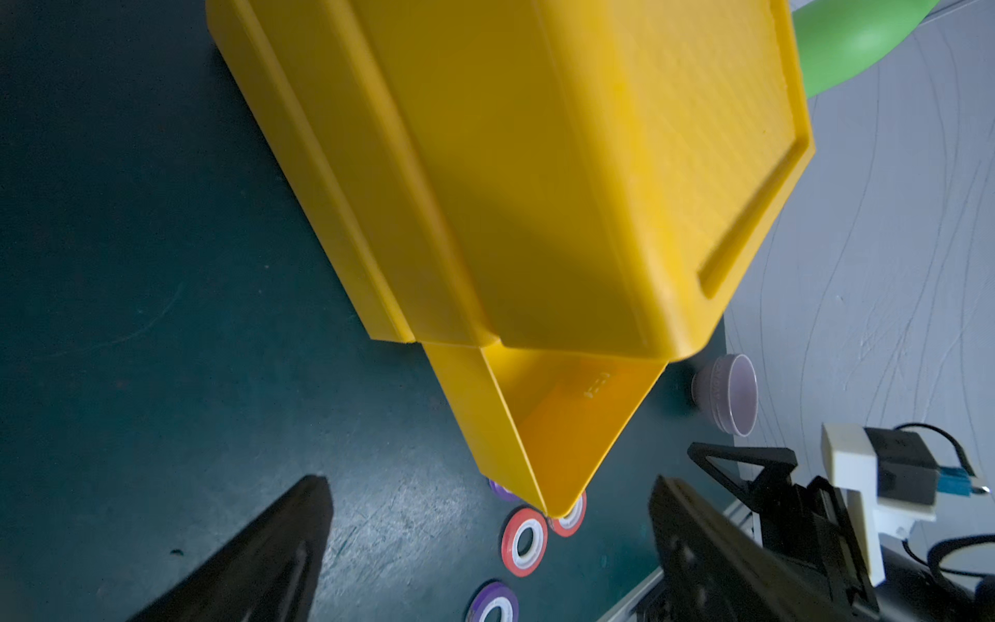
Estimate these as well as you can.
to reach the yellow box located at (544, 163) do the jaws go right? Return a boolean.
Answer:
True
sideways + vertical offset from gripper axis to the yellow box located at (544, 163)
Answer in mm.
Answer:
12 to the right and 78 up
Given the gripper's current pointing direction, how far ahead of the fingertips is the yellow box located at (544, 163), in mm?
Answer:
24
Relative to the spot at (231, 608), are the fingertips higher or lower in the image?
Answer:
Higher
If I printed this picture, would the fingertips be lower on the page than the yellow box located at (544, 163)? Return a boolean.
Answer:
True
